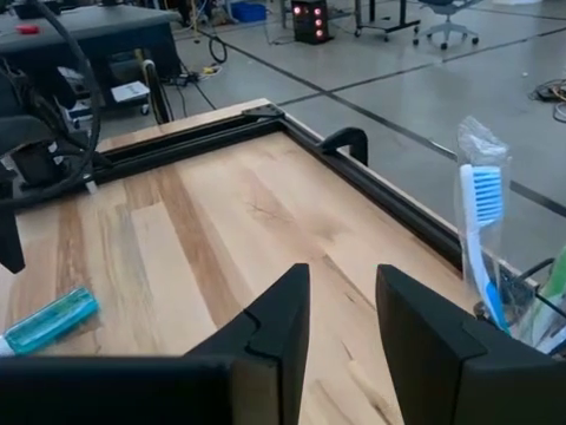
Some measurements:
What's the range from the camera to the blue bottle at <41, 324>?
Roughly 35.0cm.

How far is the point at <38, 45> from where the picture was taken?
The point at <38, 45> sits about 88.1cm away.

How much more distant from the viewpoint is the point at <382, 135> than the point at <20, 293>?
Something like 209.4cm.

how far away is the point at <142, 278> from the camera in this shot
Depth: 40.8cm.

